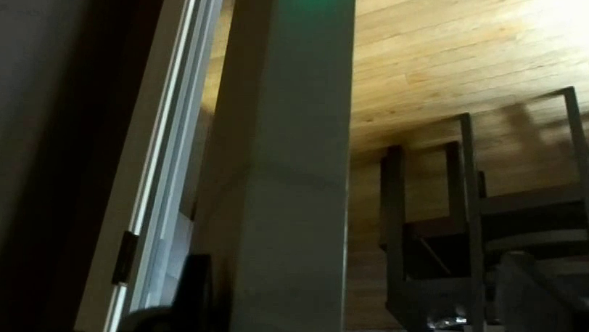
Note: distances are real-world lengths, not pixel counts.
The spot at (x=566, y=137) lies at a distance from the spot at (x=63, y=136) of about 179.4 cm.
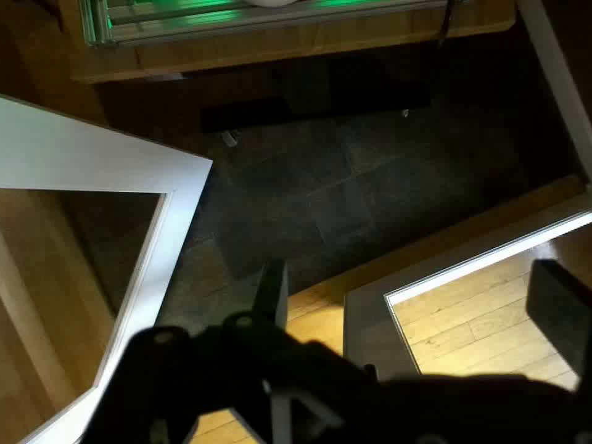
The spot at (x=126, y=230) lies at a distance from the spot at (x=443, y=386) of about 141.4 cm.
